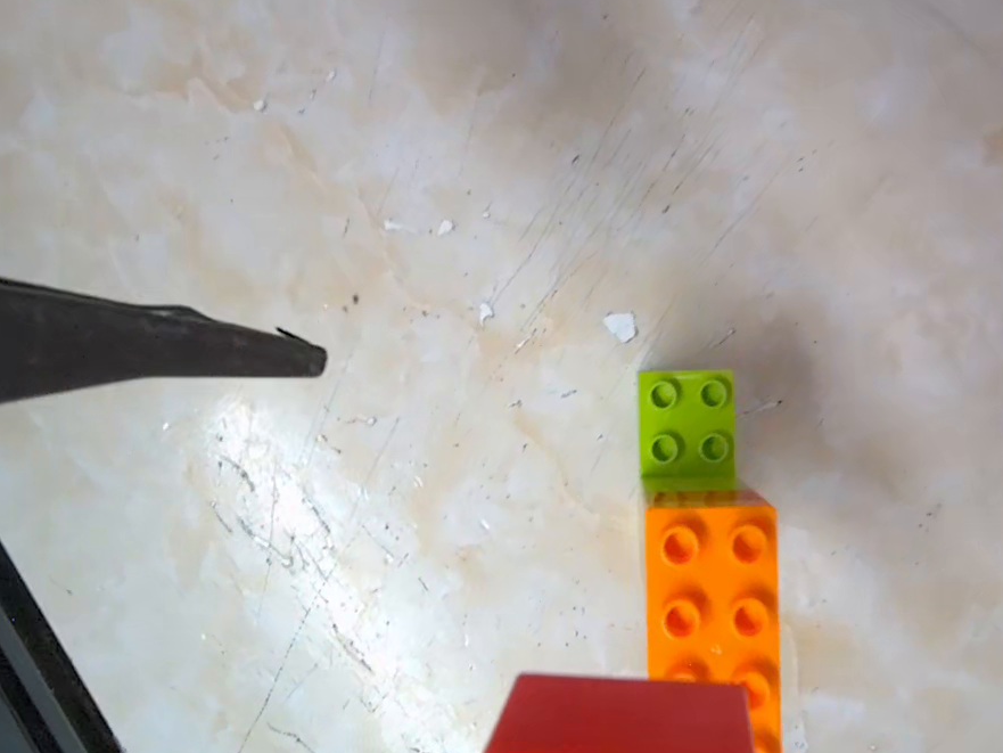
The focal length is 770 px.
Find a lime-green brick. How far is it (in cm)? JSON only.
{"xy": [685, 401], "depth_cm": 25.0}
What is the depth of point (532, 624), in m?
0.308
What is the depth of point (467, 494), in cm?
30.9
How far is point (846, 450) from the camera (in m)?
0.305
